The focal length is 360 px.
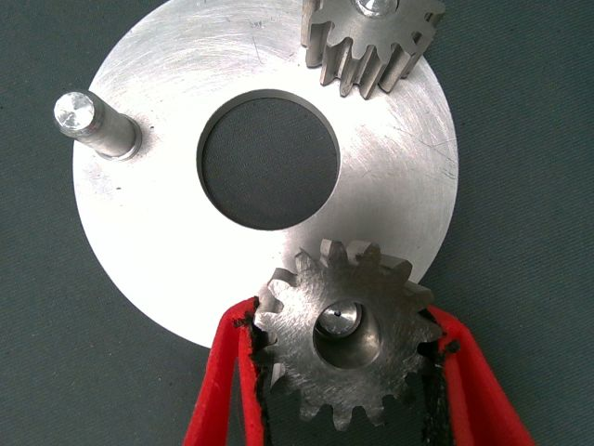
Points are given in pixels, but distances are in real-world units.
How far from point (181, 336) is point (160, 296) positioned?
0.056 ft

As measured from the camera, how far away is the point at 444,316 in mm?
80

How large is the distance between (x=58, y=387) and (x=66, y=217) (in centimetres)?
5.9

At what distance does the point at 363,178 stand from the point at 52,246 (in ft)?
0.366

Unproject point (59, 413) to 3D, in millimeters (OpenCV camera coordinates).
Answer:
(-84, 64, 123)

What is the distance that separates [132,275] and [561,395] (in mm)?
161

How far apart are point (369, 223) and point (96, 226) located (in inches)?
3.64

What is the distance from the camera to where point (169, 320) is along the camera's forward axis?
0.396 ft

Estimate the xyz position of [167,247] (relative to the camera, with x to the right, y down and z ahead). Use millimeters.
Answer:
(-46, 7, 121)

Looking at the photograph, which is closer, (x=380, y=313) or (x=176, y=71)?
(x=380, y=313)

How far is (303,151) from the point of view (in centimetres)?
13.2

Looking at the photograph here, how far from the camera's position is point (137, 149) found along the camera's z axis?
4.76 inches

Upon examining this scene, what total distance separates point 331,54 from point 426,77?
0.041 metres

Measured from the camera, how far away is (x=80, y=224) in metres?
0.126

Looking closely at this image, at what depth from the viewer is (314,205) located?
13.1 centimetres

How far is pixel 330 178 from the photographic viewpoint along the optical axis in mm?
132

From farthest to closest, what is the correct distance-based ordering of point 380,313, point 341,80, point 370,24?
point 341,80 → point 370,24 → point 380,313

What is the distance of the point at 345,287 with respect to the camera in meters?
0.077

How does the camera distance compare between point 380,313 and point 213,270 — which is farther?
point 213,270

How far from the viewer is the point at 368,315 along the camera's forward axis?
0.265 feet

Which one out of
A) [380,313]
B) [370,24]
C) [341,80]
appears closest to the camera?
[380,313]

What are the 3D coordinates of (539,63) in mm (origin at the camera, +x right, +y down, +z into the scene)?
(93, -64, 140)
